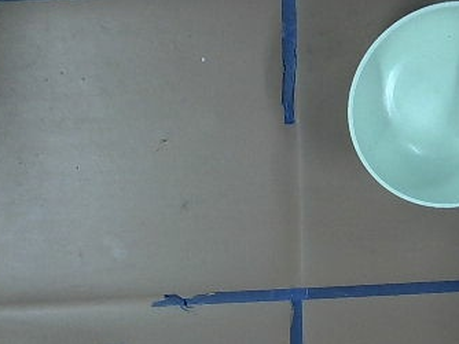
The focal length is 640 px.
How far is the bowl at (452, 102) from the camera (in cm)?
43.1
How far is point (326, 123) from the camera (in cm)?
46.2
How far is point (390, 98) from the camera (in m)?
0.456
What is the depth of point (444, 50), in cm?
44.7
